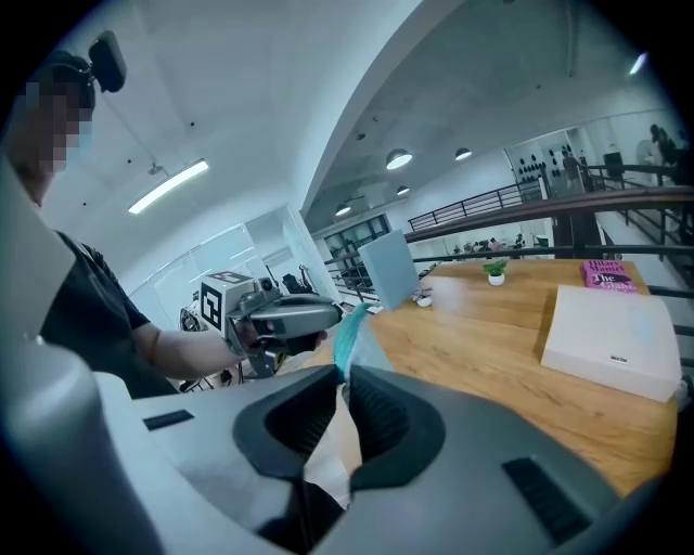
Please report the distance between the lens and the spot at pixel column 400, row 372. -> The camera is 16.1 in from the spot at pixel column 400, row 372.
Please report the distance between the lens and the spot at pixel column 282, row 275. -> The camera is 192.4 in from the spot at pixel column 282, row 275.
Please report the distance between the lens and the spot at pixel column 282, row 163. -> The camera is 100.2 in from the spot at pixel column 282, row 163.
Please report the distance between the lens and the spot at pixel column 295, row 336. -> The camera is 7.1 in from the spot at pixel column 295, row 336.
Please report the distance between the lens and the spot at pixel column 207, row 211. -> The camera is 91.1 in from the spot at pixel column 207, row 211.
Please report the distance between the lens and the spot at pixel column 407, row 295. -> The camera is 30.5 in from the spot at pixel column 407, row 295.
